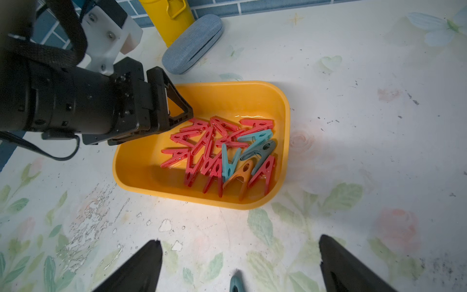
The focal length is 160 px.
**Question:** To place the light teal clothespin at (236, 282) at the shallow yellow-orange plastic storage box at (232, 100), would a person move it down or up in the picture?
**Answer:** up

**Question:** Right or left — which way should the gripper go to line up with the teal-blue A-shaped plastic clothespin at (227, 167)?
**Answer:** left

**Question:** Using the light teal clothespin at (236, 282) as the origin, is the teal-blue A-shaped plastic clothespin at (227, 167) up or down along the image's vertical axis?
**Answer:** up

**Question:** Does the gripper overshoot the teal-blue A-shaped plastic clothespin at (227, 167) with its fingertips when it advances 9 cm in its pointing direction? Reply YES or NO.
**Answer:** NO

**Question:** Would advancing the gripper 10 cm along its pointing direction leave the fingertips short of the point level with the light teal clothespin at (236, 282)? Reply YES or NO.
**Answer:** NO

